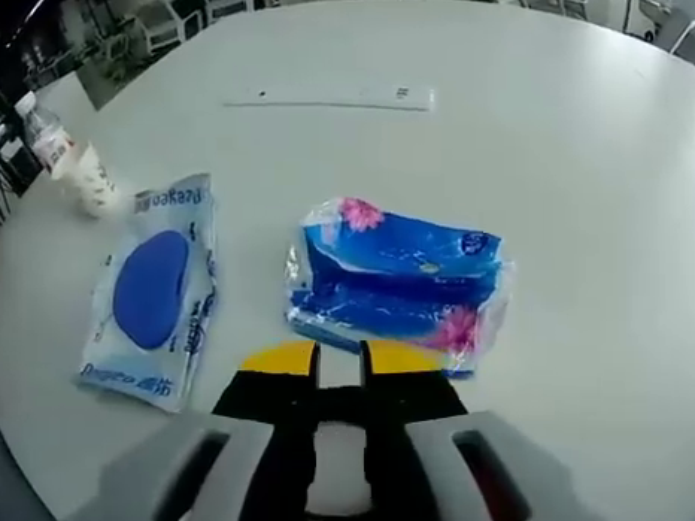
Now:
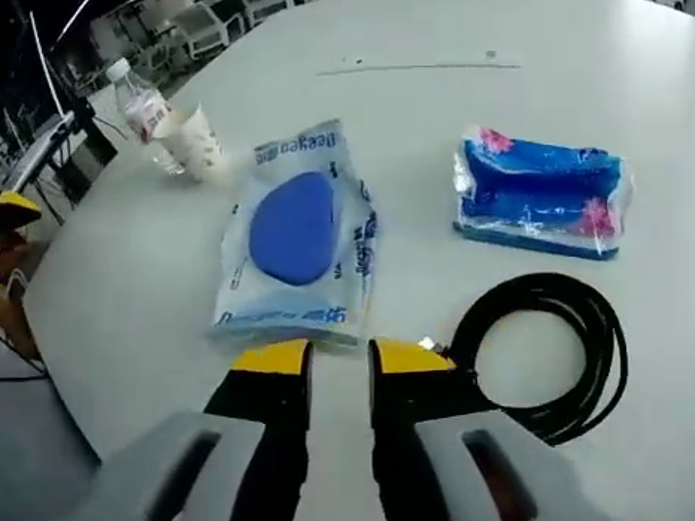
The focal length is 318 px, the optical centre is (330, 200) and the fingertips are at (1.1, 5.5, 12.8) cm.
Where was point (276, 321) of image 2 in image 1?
[115, 384]
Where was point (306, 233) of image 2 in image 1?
[156, 298]
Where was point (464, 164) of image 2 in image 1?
[302, 252]
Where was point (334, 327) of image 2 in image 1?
[156, 400]
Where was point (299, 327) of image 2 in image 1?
[129, 394]
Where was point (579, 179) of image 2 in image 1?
[439, 286]
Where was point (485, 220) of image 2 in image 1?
[318, 317]
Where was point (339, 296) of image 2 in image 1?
[169, 369]
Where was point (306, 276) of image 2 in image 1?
[151, 342]
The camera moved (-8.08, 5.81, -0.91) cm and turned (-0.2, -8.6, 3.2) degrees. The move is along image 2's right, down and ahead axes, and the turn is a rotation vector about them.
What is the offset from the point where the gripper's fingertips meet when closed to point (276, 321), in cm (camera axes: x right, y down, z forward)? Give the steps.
Match in image 1: (115, 384)
Lens distortion: too large to triangulate
Estimated depth ~ 18.2 cm
Right of the camera ~ -3.3 cm
Down from the camera ~ 7.4 cm
From the fingertips = (right, down, depth) - fingertips = (-3.3, 7.4, 18.2) - (1.1, 5.5, 12.8) = (-4.4, 1.9, 5.4) cm
Would the fingertips close on that exact spot? no
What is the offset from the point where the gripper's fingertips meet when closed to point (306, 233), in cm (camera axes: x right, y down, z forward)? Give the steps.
Match in image 1: (156, 298)
Lens distortion: too large to triangulate
Estimated depth ~ 23.7 cm
Right of the camera = (x - centre x) * depth / focal length = (306 - 330) * 23.7 / 318 = -1.8 cm
Down from the camera = (y - centre y) * depth / focal length = (233 - 200) * 23.7 / 318 = 2.5 cm
From the fingertips = (right, down, depth) - fingertips = (-1.8, 2.5, 23.7) - (1.1, 5.5, 12.8) = (-2.9, -3.0, 10.9) cm
Would the fingertips close on that exact spot? no
